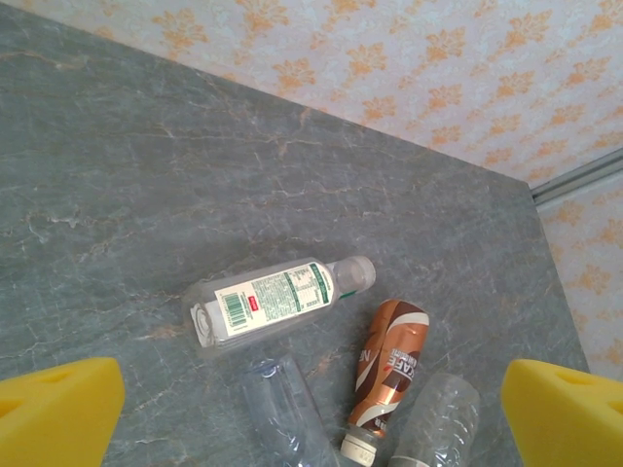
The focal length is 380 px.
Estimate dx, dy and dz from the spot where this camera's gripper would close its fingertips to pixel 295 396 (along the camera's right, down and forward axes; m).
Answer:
(-0.012, 0.116, 0.260)

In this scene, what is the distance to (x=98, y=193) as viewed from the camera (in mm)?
347

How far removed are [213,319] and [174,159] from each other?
19.0 cm

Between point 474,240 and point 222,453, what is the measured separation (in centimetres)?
49.3

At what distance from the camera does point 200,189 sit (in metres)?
0.401

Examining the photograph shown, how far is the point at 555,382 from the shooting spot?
76mm

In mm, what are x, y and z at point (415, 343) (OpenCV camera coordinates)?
(113, 114, 398)

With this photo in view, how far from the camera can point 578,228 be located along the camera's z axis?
76.5 centimetres

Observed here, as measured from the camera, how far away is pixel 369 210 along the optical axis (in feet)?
1.710

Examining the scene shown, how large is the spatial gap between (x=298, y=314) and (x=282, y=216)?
14.2 cm

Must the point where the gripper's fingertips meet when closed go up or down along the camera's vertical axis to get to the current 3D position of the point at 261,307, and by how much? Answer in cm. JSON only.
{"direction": "down", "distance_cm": 2.6}

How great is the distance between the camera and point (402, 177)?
0.587 m

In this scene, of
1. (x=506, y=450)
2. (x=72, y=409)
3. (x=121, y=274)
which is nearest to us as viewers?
(x=72, y=409)

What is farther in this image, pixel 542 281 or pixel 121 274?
pixel 542 281

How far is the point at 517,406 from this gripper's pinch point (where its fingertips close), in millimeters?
48

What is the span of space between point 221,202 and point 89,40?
0.716ft

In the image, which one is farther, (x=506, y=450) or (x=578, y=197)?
(x=578, y=197)

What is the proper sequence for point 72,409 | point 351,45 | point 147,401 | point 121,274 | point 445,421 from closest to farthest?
1. point 72,409
2. point 147,401
3. point 121,274
4. point 445,421
5. point 351,45

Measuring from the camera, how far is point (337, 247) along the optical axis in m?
0.469

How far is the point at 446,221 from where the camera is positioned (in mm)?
604

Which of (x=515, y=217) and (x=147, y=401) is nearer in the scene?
(x=147, y=401)

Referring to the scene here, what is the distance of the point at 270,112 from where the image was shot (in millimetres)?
493

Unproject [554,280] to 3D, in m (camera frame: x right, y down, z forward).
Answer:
(0.465, 0.087, 0.713)

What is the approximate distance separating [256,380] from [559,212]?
0.761 meters

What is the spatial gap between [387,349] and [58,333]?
29.3 cm

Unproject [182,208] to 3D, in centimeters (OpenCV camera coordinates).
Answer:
(-12.4, -2.6, 38.3)

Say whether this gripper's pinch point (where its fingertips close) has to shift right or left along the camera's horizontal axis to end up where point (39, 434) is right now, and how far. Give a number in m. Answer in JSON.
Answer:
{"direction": "left", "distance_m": 0.049}
